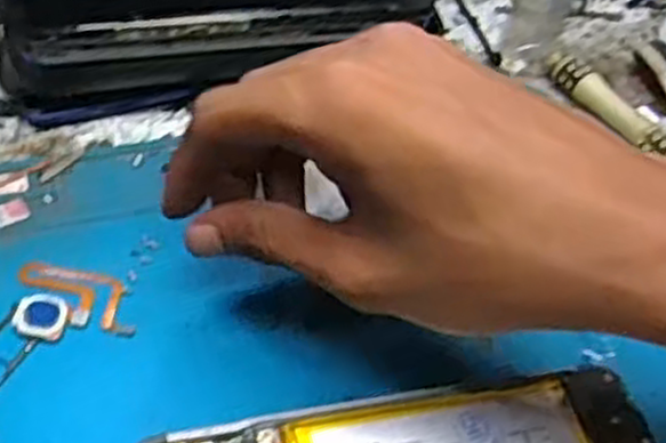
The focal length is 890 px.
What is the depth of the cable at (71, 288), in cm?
29.2
